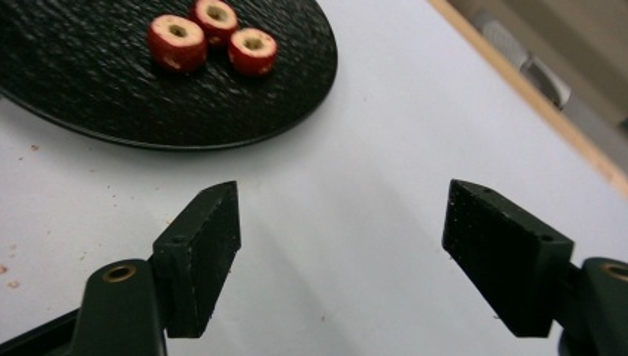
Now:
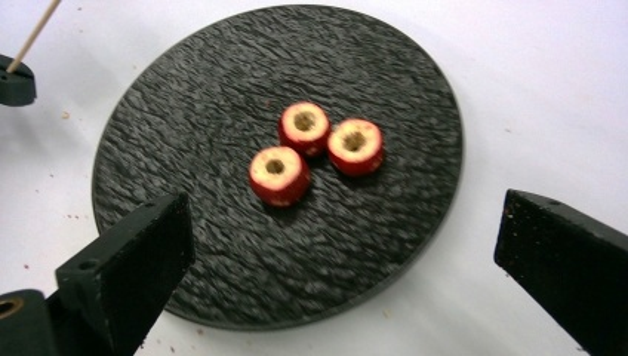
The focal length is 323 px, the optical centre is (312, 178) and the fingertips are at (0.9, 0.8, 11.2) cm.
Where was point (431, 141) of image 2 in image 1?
[311, 73]
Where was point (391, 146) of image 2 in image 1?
[280, 67]
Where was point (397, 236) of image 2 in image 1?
[264, 119]
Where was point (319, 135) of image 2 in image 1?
[225, 27]
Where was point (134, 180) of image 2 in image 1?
out of view
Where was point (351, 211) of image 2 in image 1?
[231, 96]
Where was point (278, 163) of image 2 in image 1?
[181, 30]
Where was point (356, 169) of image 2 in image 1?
[248, 64]
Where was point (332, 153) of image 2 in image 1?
[232, 44]
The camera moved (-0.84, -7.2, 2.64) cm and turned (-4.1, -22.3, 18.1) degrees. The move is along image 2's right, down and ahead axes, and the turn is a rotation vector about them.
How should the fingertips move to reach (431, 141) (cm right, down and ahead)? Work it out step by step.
Same point in image 1: (311, 73)
Lens distortion: small
Without the rotation = (311, 73) rotated by (4.1, 22.3, -18.1) degrees = (402, 25)
Shift in y = 25 − 141 = -116 px
Pixels from centre = 25 − 178 = -153 px
Depth = (focal length × move down − pixels from centre × move ahead) / shift = (323 × (-7.2) − (-153) × 2.64) / (-116) = (-2325.6 − (-403.92)) / (-116) = -1921.68 / (-116) = 16.6 cm
Right of the camera = (x − centre x) × depth / focal length = (431 − 312) × 16.6 / 323 = 6.1 cm
Down from the camera = (y − centre y) × depth / focal length = (141 − 178) × 16.6 / 323 = -1.9 cm
From the fingertips = (right, down, depth) − fingertips = (6.1, -1.9, 16.6) − (0.9, 0.8, 11.2) = (5.2, -2.7, 5.4) cm
If I closed now, would that point be between the fingertips? no
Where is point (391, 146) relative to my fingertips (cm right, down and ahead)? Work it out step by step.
Same point in image 1: (280, 67)
Lens distortion: small
Without the rotation = (280, 67) rotated by (4.1, 22.3, -18.1) degrees = (368, 34)
Shift in y = 34 − 146 = -112 px
Pixels from centre = 34 − 178 = -144 px
Depth = (focal length × move down − pixels from centre × move ahead) / shift = (323 × (-7.2) − (-144) × 2.64) / (-112) = (-2325.6 − (-380.16)) / (-112) = -1945.44 / (-112) = 17.4 cm
Right of the camera = (x − centre x) × depth / focal length = (391 − 312) × 17.4 / 323 = 4.3 cm
Down from the camera = (y − centre y) × depth / focal length = (146 − 178) × 17.4 / 323 = -1.7 cm
From the fingertips = (right, down, depth) − fingertips = (4.3, -1.7, 17.4) − (0.9, 0.8, 11.2) = (3.4, -2.5, 6.2) cm
If I closed now, would that point be between the fingertips? no
